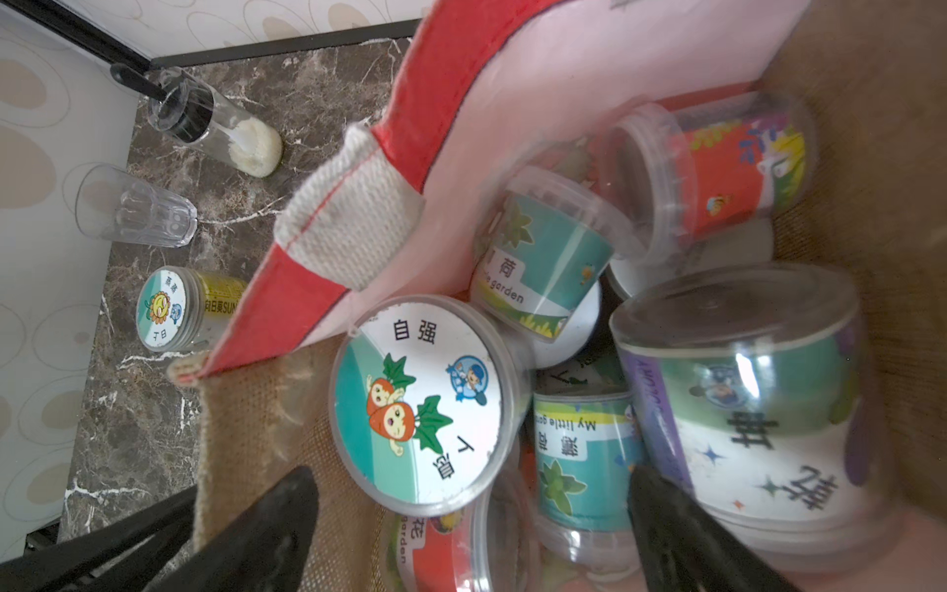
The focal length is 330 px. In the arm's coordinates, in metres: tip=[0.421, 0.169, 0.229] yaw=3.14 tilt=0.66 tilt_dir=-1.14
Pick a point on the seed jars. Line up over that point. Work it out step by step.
Seed jars: pixel (559, 261)
Where the gripper would land: (499, 449)
Error right in the image ≈ 0.022 m
Error up in the image ≈ 0.072 m
Image right, in the arm's axes = (cos(yaw), sin(yaw)) = (cos(3.14), sin(3.14)) = (-1.000, 0.002)
Image up, in the arm's axes = (-sin(yaw), cos(yaw)) = (-0.002, -1.000)
Move = error right × image right + error up × image up = 0.022 × (-1.000, 0.002) + 0.072 × (-0.002, -1.000) = (-0.022, -0.072) m
Goal = tip + move = (0.421, 0.169) + (-0.022, -0.072) = (0.399, 0.097) m
Length of the move = √((-0.022)² + (-0.072)²) = 0.075 m
Lined up to begin with (within 0.02 m)? 0.075 ≥ 0.02, so no
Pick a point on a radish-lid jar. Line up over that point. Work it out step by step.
Radish-lid jar: pixel (419, 404)
Where the gripper would land: (499, 449)
Error right in the image ≈ -0.032 m
Error up in the image ≈ 0.014 m
Image right, in the arm's axes = (cos(yaw), sin(yaw)) = (cos(3.14), sin(3.14)) = (-1.000, 0.002)
Image up, in the arm's axes = (-sin(yaw), cos(yaw)) = (-0.002, -1.000)
Move = error right × image right + error up × image up = -0.032 × (-1.000, 0.002) + 0.014 × (-0.002, -1.000) = (0.032, -0.014) m
Goal = tip + move = (0.421, 0.169) + (0.032, -0.014) = (0.453, 0.155) m
Length of the move = √(0.032² + (-0.014)²) = 0.035 m
Lined up to begin with (within 0.02 m)? 0.035 ≥ 0.02, so no
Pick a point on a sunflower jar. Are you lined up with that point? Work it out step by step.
Sunflower jar: pixel (164, 307)
Where the gripper would land: (499, 449)
Error right in the image ≈ -0.375 m
Error up in the image ≈ 0.067 m
Image right, in the arm's axes = (cos(yaw), sin(yaw)) = (cos(3.14), sin(3.14)) = (-1.000, 0.002)
Image up, in the arm's axes = (-sin(yaw), cos(yaw)) = (-0.002, -1.000)
Move = error right × image right + error up × image up = -0.375 × (-1.000, 0.002) + 0.067 × (-0.002, -1.000) = (0.375, -0.068) m
Goal = tip + move = (0.421, 0.169) + (0.375, -0.068) = (0.796, 0.101) m
Length of the move = √(0.375² + (-0.068)²) = 0.381 m
Lined up (within 0.02 m)? 0.381 ≥ 0.02, so no
